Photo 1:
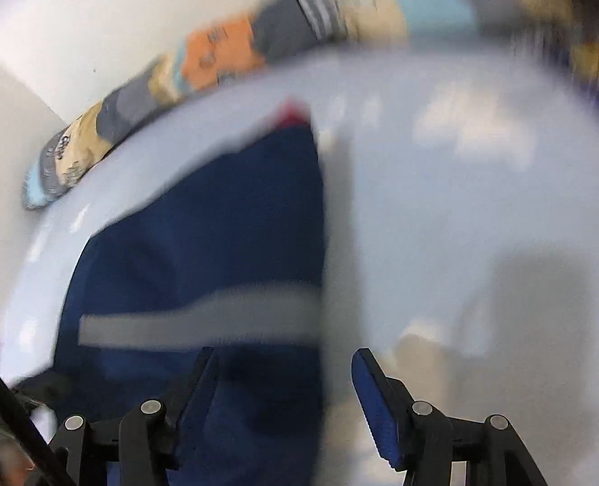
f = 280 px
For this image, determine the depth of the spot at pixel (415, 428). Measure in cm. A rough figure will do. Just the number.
6

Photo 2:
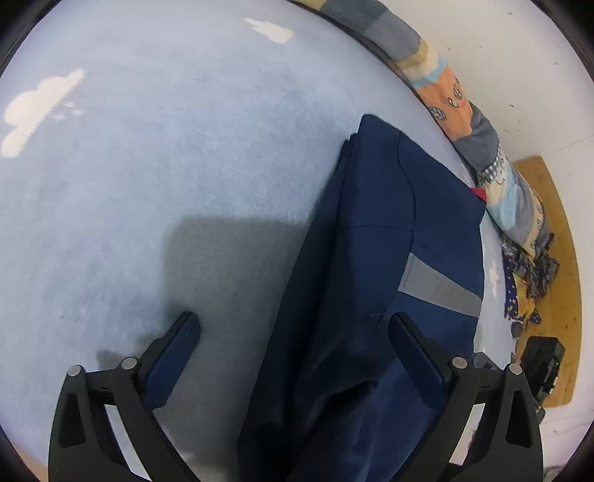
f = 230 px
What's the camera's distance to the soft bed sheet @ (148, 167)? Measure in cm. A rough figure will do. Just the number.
11

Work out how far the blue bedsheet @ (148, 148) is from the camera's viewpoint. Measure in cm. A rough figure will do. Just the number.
11

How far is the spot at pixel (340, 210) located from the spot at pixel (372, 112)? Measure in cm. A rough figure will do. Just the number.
22

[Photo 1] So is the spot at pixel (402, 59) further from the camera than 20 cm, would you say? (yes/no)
yes

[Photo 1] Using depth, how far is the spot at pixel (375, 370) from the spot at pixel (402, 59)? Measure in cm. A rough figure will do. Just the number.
44

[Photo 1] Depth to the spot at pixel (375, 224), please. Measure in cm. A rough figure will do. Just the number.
21

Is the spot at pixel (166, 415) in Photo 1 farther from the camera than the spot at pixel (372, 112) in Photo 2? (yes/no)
no

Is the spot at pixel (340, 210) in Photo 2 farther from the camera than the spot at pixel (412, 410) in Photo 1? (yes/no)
yes

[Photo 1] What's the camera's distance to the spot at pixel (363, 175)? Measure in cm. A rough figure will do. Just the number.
24

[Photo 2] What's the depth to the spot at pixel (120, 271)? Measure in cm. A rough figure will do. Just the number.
9

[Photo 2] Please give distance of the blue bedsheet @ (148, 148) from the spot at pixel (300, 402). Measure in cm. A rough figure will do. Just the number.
17

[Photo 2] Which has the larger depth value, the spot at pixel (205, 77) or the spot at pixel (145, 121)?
spot at pixel (205, 77)

